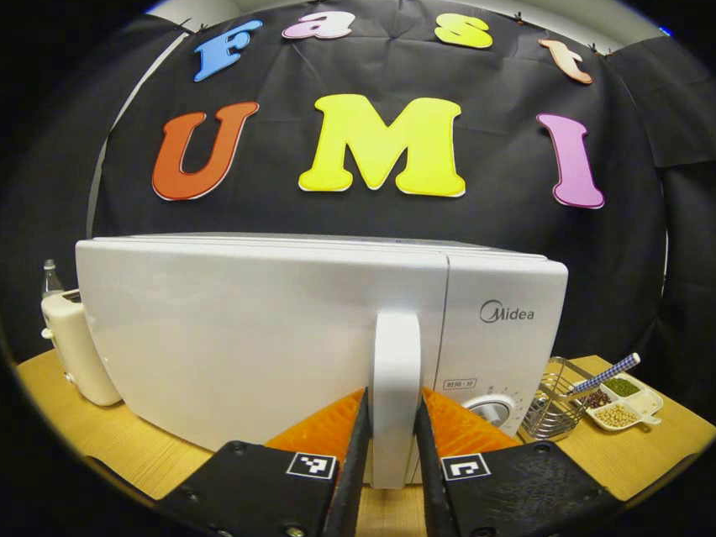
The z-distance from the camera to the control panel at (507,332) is 12.1 centimetres.
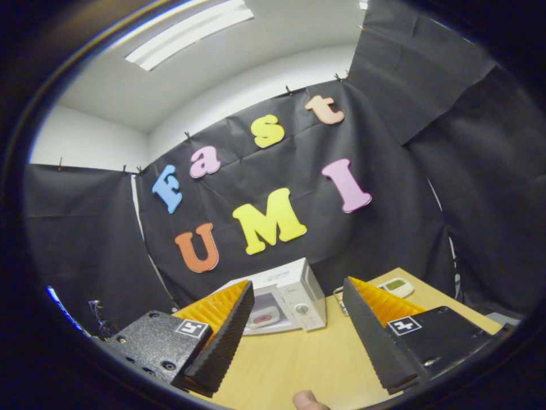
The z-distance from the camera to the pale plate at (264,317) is 59.9 centimetres.
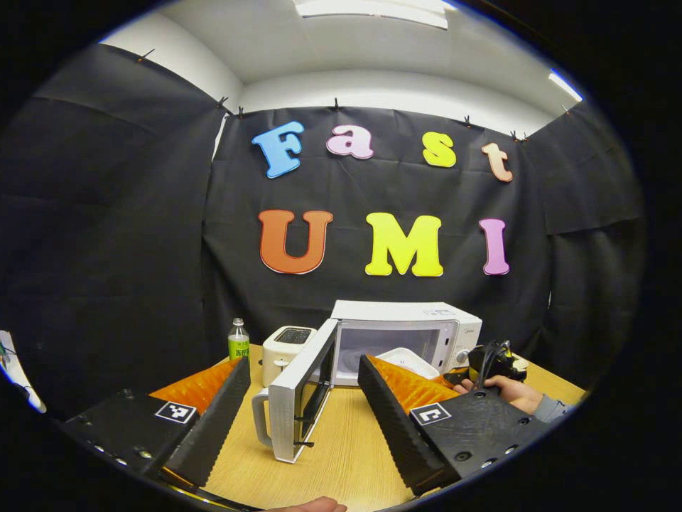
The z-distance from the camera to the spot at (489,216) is 91.5 centimetres.
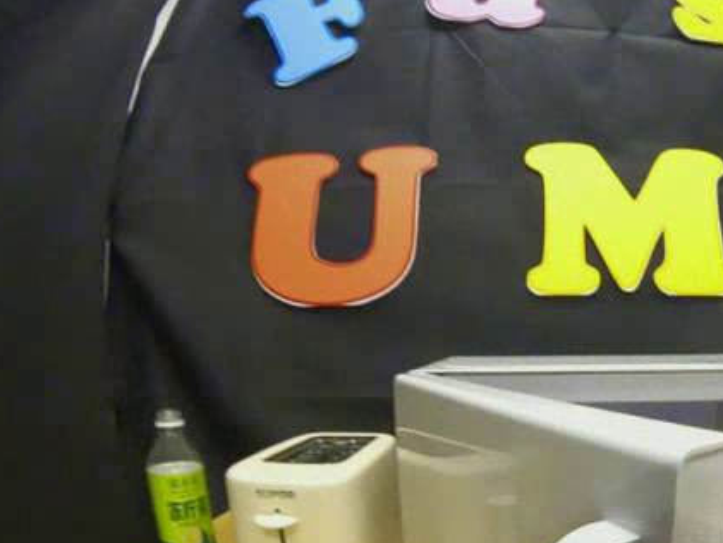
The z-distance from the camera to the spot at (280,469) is 44.0 centimetres.
